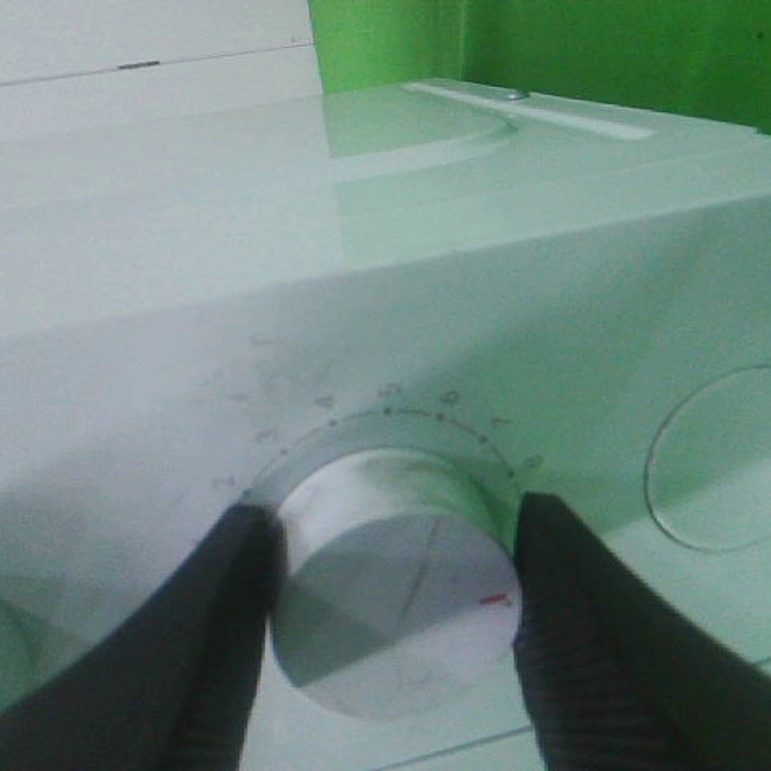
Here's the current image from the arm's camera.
Is the separation between the flat round disc and the tool tip below 0.047 meters? (Y/N)
Answer:
N
